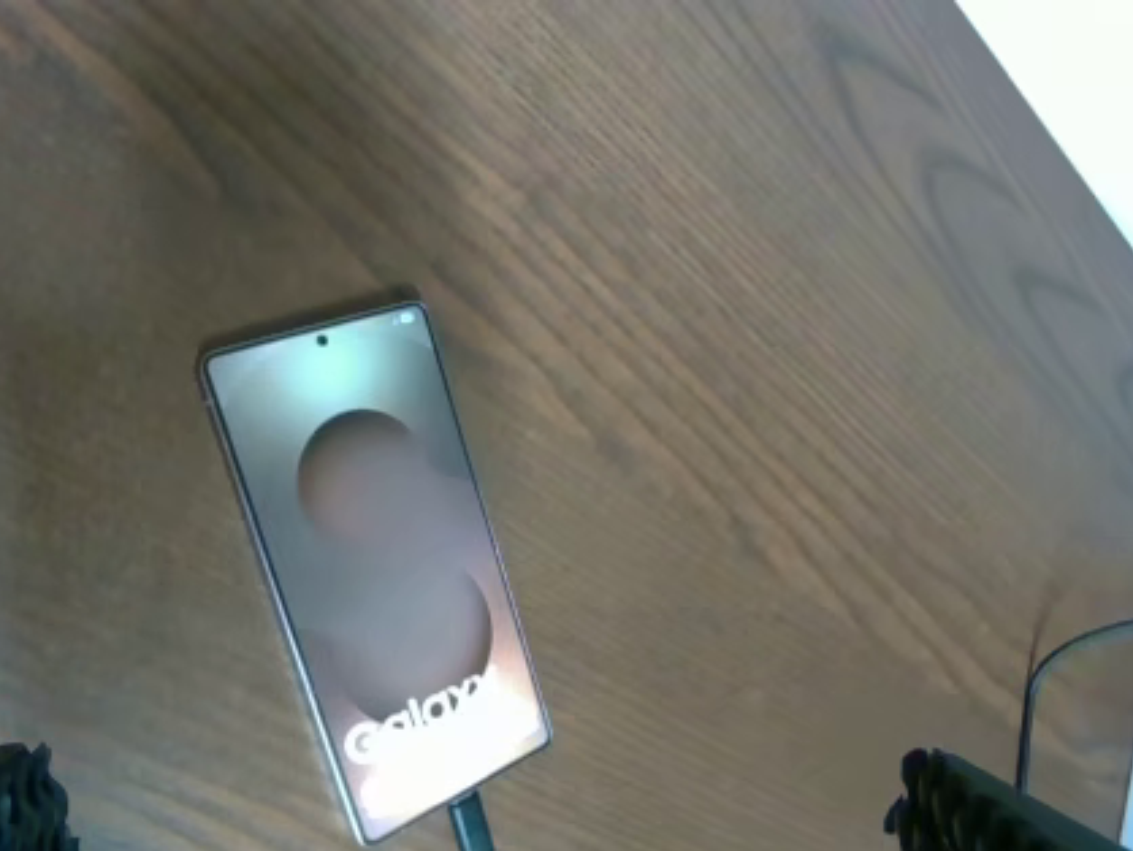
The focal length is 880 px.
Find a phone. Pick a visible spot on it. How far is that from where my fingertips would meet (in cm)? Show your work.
Where the fingertips would meet: pixel (486, 800), depth ~ 9.5 cm
Phone: pixel (329, 397), depth ~ 27.4 cm
Forward = object depth - fingertip depth = 27.4 - 9.5 = 17.9 cm
Right of the fingertips ~ -5.1 cm
Down from the fingertips ~ -6.2 cm
Straight-line distance = sqrt(forward**2 + right**2 + down**2) = sqrt(17.9**2 + (-5.1)**2 + (-6.2)**2) = 19.6 cm
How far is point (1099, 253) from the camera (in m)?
0.572
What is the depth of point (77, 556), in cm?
24.3
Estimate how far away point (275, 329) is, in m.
0.275
